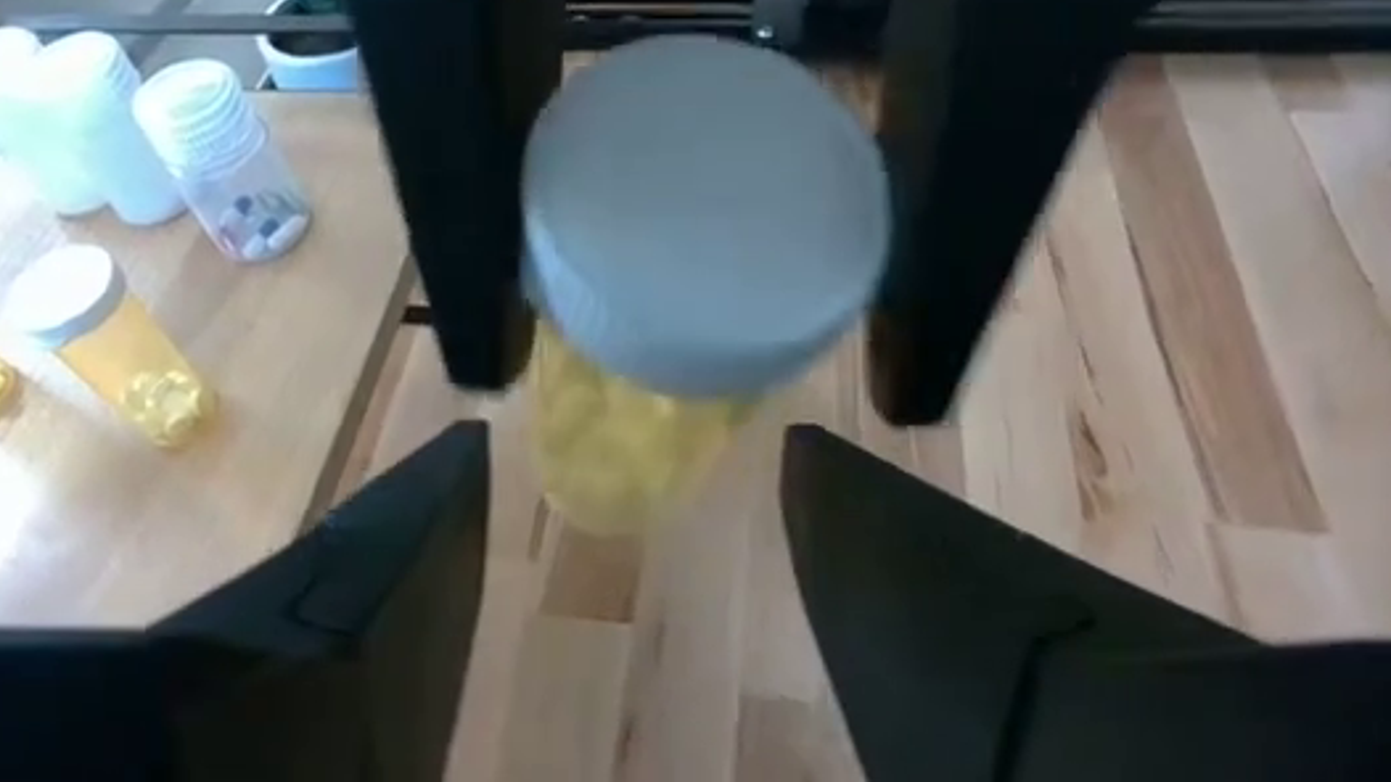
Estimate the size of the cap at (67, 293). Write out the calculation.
True size ≈ 2.8 cm
Edge pixels: (17, 326), (114, 262)
Size in the image = sqrt((114 - 17)^2 + (326 - 262)^2) = 116 px
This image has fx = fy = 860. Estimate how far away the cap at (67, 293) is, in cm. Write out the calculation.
Depth = focal length * true size / size in the image = 860 * 2.8 / 116 = 20.8 cm
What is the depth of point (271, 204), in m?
0.282
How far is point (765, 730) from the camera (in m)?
0.315
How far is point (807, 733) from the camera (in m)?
0.312
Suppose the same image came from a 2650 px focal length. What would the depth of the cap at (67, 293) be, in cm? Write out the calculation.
Depth = focal length * true size / size in the image = 2650 * 2.8 / 116 = 64.0 cm
